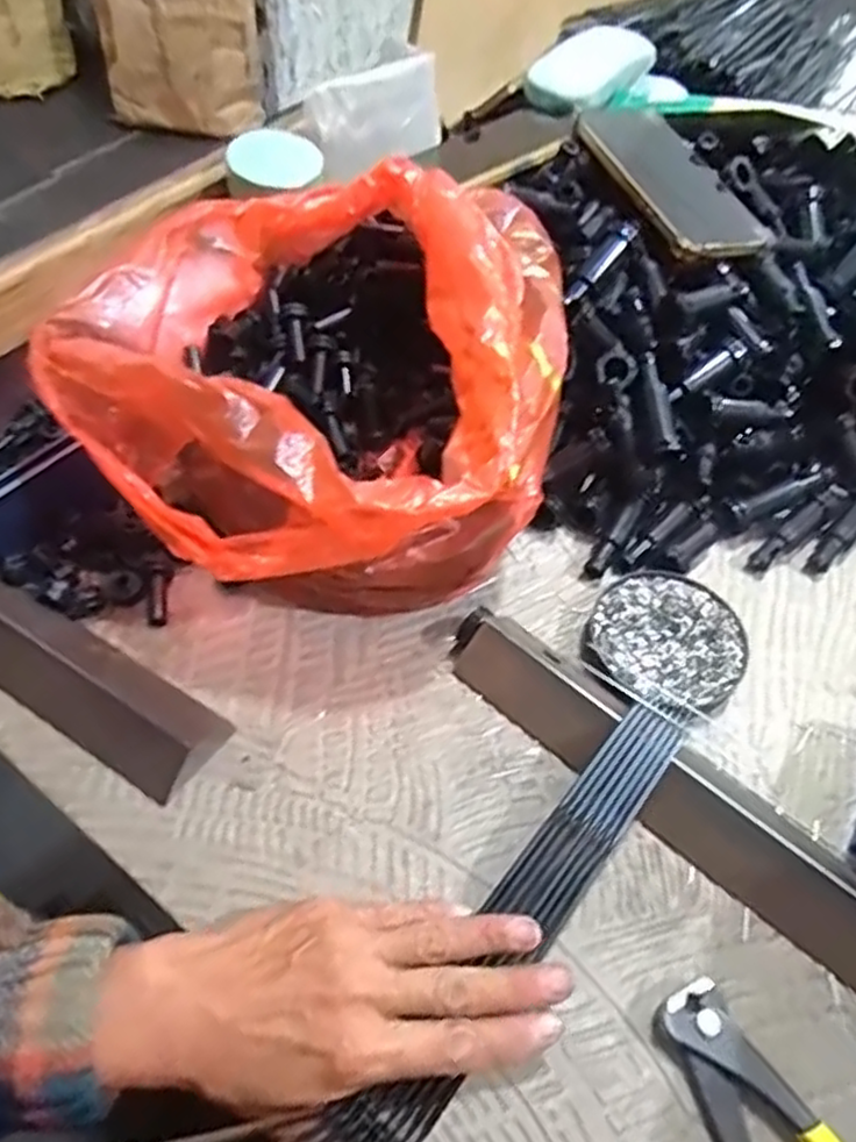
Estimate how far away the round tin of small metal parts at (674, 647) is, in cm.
42.6
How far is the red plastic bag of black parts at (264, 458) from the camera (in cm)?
45.0
